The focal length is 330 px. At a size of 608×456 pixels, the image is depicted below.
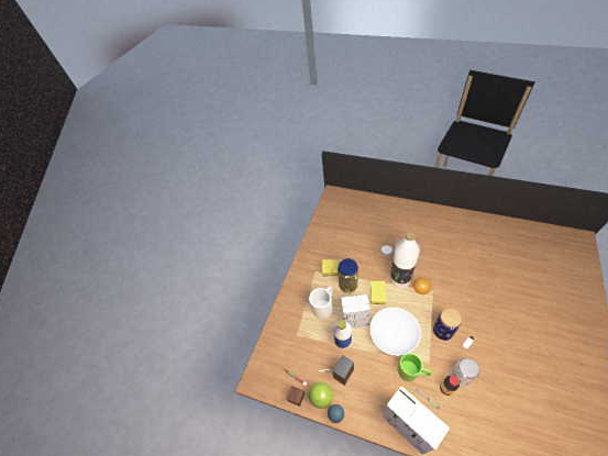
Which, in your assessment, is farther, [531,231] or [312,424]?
[312,424]

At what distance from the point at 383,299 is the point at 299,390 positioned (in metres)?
0.470

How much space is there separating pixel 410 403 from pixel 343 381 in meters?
0.267

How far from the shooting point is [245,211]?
113.33 inches

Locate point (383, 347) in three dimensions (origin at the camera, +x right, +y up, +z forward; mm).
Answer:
(292, -442, 1185)

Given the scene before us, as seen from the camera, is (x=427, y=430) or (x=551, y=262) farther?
(x=551, y=262)

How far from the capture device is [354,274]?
4.156 ft

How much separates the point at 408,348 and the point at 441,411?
0.720 ft

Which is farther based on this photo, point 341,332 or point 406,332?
point 406,332

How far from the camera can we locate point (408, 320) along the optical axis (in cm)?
123.5

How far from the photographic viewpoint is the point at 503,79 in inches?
87.12

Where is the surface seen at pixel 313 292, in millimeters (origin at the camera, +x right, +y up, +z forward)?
(40, -255, 1284)

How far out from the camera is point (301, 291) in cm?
140.1

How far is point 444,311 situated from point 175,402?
169.1cm

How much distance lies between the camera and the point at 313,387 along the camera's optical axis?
3.583ft

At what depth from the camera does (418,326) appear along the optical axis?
1.193m

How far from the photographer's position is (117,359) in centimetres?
218.2
